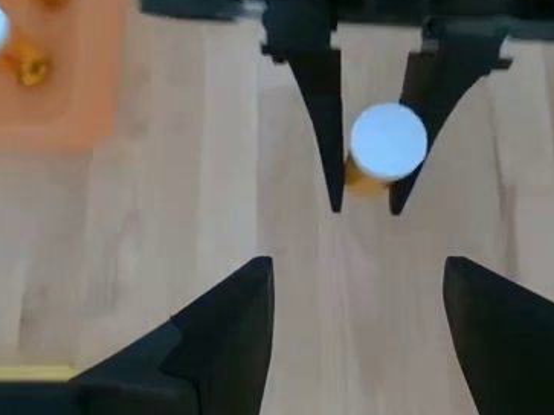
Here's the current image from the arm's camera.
forward gap from fingertips along the approach axis to the round white cap seen at x=389, y=139	69 mm
forward distance from fingertips along the approach axis to the orange bin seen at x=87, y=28	296 mm
alignment offset from the gripper axis to the orange bin	left by 185 mm, then up by 47 mm
offset from gripper axis to the round white cap seen at x=389, y=139	right by 15 mm, then up by 16 mm
